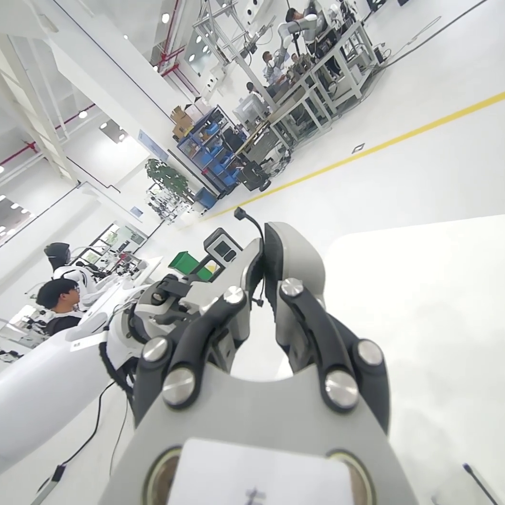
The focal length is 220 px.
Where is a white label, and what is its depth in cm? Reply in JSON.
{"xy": [215, 472], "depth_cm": 4.3}
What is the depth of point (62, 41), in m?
3.610
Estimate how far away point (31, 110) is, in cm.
448.5
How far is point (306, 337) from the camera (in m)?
0.074
